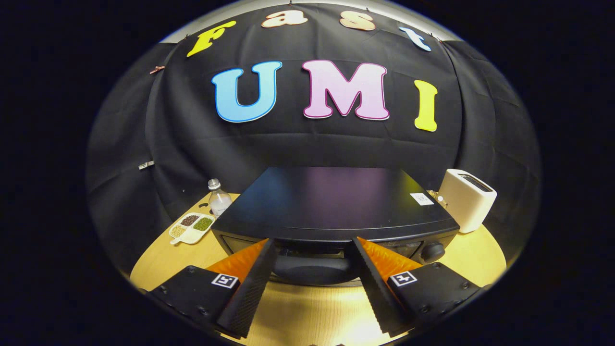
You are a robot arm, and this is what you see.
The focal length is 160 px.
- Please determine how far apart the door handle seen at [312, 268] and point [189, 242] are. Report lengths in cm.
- It's about 42.8cm.
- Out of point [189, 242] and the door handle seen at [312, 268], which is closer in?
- The door handle seen at [312, 268].
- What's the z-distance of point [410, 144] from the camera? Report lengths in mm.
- 600mm.
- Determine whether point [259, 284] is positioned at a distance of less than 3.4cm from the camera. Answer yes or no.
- no
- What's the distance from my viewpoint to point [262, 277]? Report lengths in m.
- That's 0.089m.
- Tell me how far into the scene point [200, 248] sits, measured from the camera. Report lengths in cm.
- That's 31.4cm.
